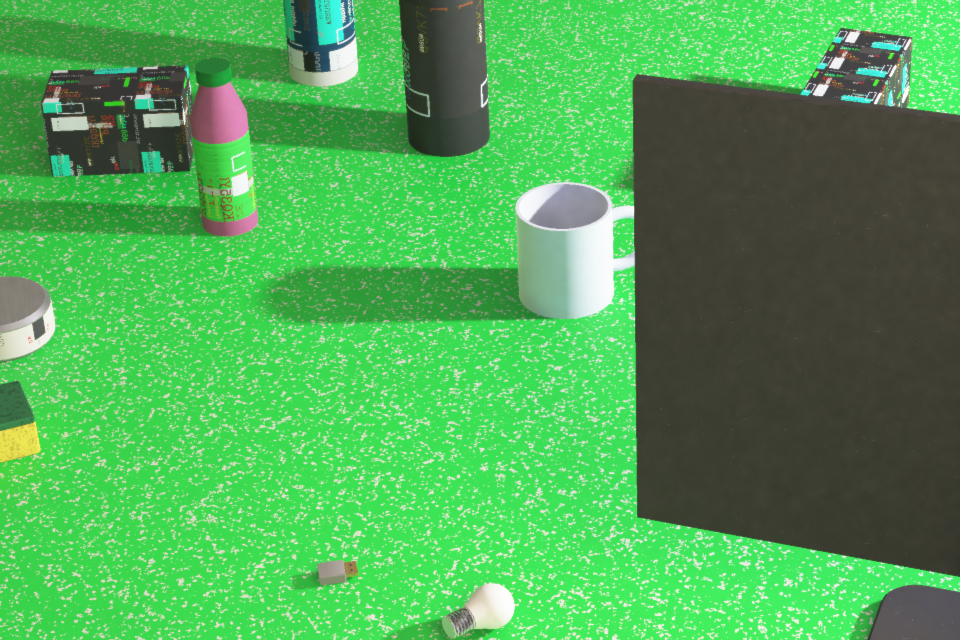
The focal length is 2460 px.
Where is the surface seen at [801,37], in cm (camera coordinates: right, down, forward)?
(31.7, -27.9, 242.8)

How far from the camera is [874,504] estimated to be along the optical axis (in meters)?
1.562

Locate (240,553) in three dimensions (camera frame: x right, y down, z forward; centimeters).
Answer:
(-17.3, 16.8, 177.2)

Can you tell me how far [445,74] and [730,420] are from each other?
72.7 cm

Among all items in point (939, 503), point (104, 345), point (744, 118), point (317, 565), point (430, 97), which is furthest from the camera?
point (430, 97)

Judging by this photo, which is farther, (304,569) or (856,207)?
(304,569)

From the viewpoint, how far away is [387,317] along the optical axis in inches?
79.88

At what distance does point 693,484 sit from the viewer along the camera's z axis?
1.605m

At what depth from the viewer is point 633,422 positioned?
6.194ft

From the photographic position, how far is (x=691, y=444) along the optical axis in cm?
158.8

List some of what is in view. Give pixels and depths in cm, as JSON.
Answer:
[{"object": "bulb", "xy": [481, 611], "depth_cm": 166.9}, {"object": "plug", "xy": [336, 571], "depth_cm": 173.7}]

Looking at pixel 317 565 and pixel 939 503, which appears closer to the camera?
pixel 939 503

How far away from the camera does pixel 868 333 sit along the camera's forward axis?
149.6 centimetres

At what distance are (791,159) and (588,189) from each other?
58.5 cm

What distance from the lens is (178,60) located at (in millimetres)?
2444

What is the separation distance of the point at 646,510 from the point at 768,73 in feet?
2.750

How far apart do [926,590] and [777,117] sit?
0.415 meters

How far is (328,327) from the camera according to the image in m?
2.020
